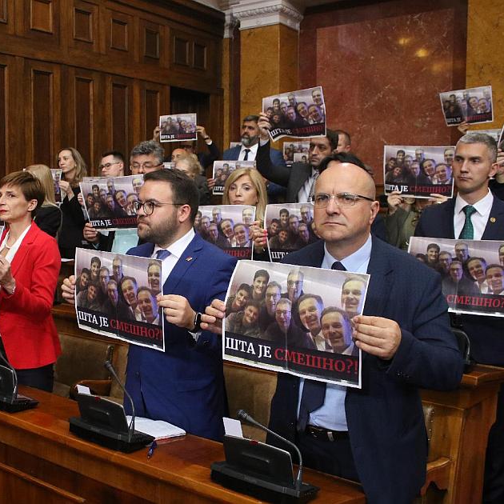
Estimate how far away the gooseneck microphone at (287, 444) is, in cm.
169.1
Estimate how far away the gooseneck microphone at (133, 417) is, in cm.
198.0
